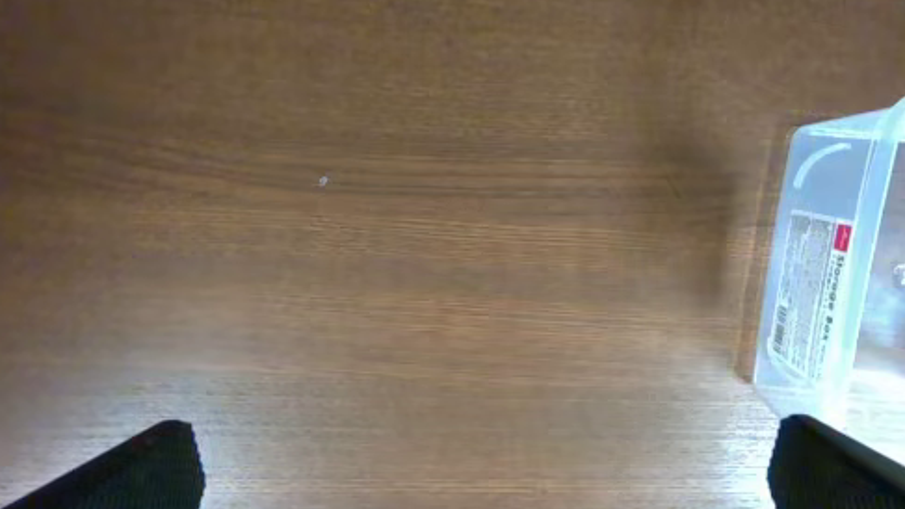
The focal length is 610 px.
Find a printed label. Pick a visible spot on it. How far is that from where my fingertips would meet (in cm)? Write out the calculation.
Where the fingertips would meet: pixel (486, 451), depth ≈ 9.5 cm
Printed label: pixel (809, 307), depth ≈ 29.4 cm
Forward = object depth - fingertip depth = 29.4 - 9.5 = 19.9 cm
Right of the fingertips ≈ 15.6 cm
Down from the fingertips ≈ 0.1 cm
Straight-line distance = √(forward² + right² + down²) = √(19.9² + 15.6² + 0.1²) = 25.3 cm
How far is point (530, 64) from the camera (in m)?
0.338
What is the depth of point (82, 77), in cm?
33.4
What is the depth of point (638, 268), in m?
0.355
